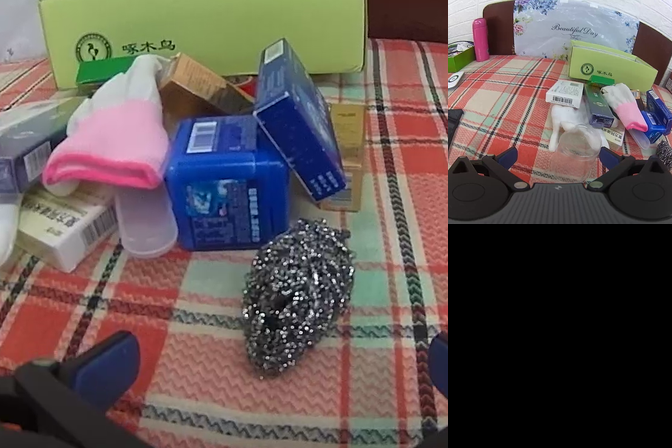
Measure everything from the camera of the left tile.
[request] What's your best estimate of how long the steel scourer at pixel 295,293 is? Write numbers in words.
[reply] Six centimetres.
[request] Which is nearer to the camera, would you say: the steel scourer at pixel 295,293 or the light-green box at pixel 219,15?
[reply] The steel scourer.
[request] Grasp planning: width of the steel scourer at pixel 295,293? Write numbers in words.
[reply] Four centimetres.
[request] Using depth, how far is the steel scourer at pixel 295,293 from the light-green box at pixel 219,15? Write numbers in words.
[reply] Twenty-six centimetres.
